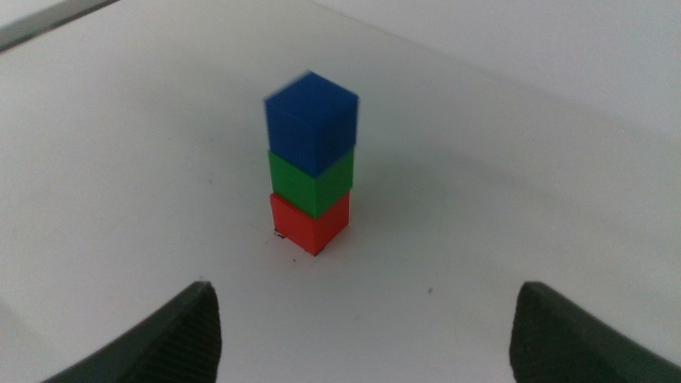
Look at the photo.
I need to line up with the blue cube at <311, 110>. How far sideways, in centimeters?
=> 2.8 left
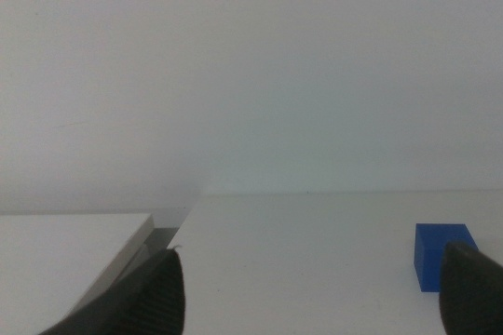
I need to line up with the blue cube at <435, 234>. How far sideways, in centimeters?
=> 13.6 right
